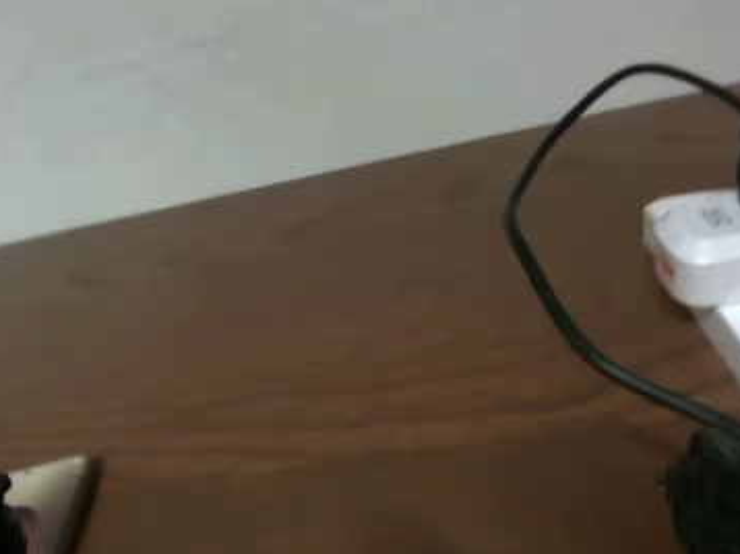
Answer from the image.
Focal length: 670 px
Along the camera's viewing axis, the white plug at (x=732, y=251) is 29.5 cm out.
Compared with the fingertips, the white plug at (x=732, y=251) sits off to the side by 18.3 cm right.
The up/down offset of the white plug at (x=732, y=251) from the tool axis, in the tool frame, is 4.4 cm down.
